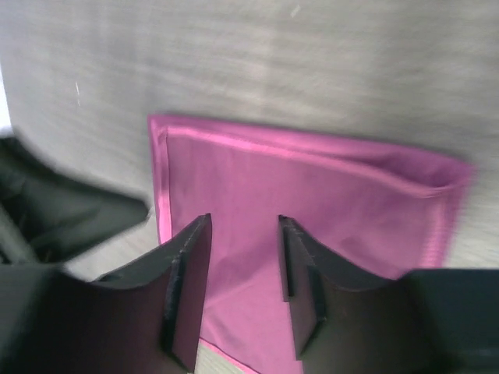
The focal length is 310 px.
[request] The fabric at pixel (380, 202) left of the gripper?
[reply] No
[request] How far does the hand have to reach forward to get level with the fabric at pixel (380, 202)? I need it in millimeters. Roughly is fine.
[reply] 29 mm
